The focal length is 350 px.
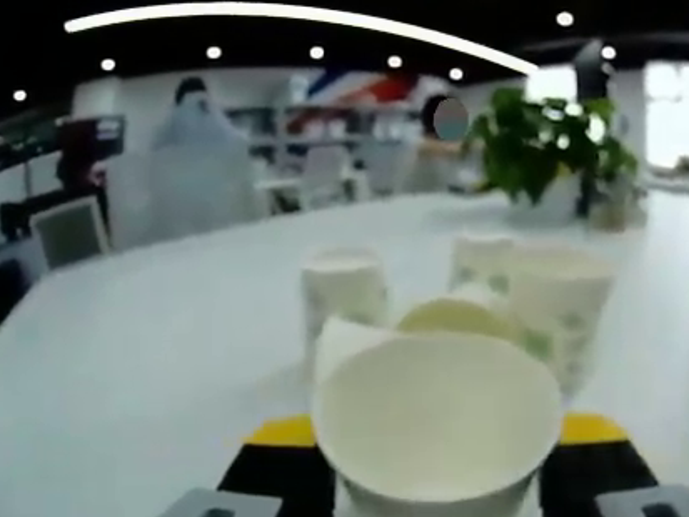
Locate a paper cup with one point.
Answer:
[437,437]

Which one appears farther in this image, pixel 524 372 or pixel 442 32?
pixel 442 32

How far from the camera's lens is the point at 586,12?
2936mm

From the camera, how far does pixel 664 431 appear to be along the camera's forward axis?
12.2cm

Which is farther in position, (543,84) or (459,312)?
(543,84)

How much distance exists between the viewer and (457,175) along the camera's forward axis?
3.963 feet

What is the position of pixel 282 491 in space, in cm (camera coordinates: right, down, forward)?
(-1.9, 5.6, 7.4)

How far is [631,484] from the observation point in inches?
1.94

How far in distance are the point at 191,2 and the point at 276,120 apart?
2446 millimetres

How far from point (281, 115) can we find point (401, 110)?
217.6 centimetres

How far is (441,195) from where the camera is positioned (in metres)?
1.20

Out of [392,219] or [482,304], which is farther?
[392,219]

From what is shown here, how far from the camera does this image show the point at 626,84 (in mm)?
3502

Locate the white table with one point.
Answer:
[107, 371]

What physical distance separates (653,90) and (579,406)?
560.9cm

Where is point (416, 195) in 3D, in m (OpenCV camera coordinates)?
(0.250, -0.222, 1.230)

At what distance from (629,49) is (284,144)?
5.37 meters

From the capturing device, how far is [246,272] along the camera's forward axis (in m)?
0.53

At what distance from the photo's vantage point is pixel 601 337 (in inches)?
9.17
